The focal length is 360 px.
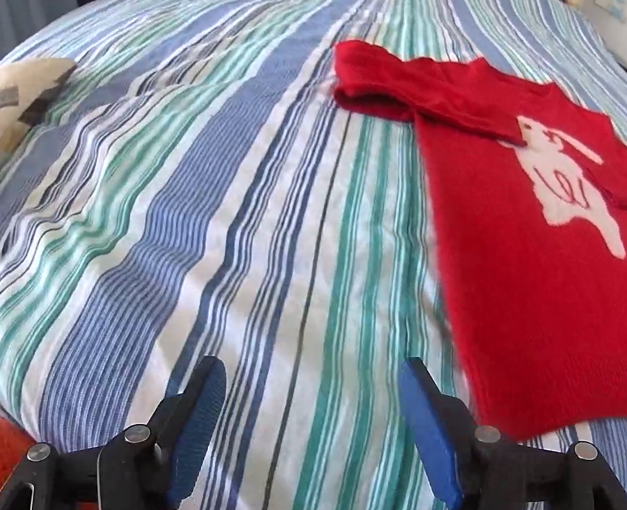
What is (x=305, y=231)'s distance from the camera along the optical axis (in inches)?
9.26

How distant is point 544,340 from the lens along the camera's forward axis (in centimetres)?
19.3

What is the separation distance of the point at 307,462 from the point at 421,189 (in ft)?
0.687

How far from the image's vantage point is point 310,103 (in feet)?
1.093

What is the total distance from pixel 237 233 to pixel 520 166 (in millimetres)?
283

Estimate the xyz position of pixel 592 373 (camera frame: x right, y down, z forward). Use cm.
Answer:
(19.3, 7.9, 18.0)

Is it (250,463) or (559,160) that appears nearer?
(250,463)

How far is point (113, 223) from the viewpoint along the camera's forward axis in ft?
0.765

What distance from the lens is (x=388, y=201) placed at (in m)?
0.256

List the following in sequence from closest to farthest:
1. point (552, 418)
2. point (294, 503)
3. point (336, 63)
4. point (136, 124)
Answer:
point (294, 503) → point (552, 418) → point (136, 124) → point (336, 63)

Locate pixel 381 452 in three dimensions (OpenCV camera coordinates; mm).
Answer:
(34, 95, 152)

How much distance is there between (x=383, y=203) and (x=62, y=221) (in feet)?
0.822

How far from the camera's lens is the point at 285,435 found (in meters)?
0.153

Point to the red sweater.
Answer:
(562,259)

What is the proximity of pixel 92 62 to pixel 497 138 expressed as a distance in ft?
1.872

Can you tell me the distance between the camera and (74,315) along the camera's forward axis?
170 millimetres

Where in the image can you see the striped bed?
[199, 213]

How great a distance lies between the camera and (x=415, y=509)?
13.5cm

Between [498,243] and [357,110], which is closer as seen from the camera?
[498,243]
